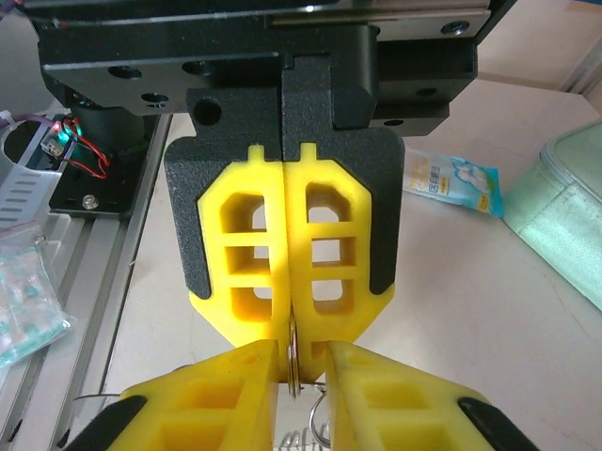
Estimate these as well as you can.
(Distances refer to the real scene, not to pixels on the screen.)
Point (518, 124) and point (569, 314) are 0.334 meters apart.
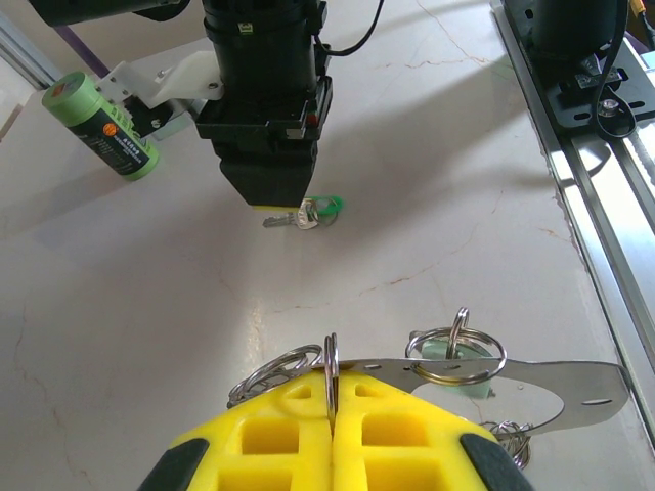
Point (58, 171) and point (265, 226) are 0.341 meters apart.
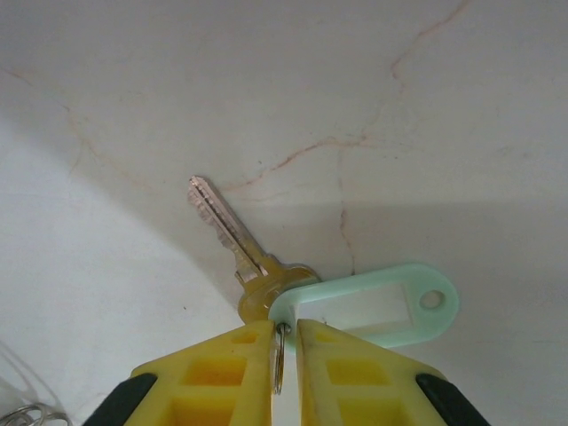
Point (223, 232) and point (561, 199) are 0.080 meters apart.
